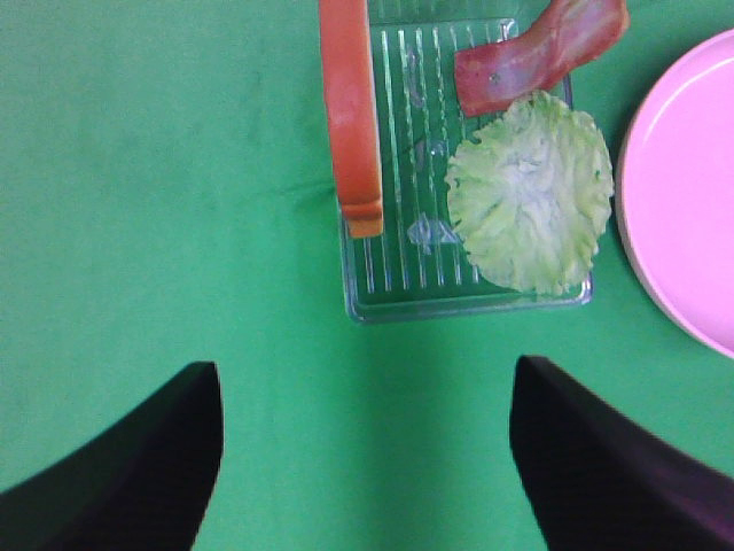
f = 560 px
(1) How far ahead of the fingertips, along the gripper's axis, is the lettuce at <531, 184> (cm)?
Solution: Close to 22.9 centimeters.
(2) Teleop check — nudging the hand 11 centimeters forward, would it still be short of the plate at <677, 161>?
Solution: Yes.
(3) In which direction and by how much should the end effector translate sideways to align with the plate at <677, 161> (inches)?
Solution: 7.8 inches to the right, approximately.
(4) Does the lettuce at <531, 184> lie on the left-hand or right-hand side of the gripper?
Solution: I'm going with right.
